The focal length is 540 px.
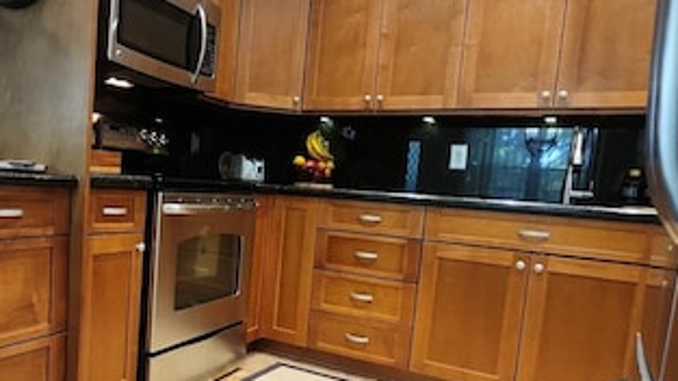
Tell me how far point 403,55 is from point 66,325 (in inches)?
80.9

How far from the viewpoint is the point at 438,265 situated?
8.01ft

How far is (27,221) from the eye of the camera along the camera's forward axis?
1.35m

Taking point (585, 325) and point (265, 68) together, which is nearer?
point (585, 325)

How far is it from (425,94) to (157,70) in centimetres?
133

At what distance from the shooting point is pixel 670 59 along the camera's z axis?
2.19 feet

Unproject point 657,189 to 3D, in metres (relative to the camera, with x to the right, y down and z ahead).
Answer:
(0.33, 0.00, 0.68)

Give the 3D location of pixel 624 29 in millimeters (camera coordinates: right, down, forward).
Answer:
(1109, -638, 2596)

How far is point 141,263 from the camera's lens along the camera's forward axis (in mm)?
1805

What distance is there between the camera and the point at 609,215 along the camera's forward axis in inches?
87.7

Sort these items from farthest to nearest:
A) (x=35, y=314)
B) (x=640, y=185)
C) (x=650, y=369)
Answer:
1. (x=640, y=185)
2. (x=35, y=314)
3. (x=650, y=369)

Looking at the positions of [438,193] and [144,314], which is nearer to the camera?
[144,314]

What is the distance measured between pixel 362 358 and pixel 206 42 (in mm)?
1591

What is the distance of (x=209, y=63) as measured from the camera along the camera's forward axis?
7.76 feet

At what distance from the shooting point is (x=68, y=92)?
153 cm

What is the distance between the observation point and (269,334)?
2658mm

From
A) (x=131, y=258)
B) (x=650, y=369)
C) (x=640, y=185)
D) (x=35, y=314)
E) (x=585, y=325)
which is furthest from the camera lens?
(x=640, y=185)

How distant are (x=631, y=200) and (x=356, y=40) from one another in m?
1.45

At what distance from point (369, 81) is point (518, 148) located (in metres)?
0.79

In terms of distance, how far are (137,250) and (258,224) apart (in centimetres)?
89

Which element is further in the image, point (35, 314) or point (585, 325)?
point (585, 325)

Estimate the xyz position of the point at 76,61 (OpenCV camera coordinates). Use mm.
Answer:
(-787, -387, 1519)

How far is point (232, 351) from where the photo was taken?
2421 millimetres
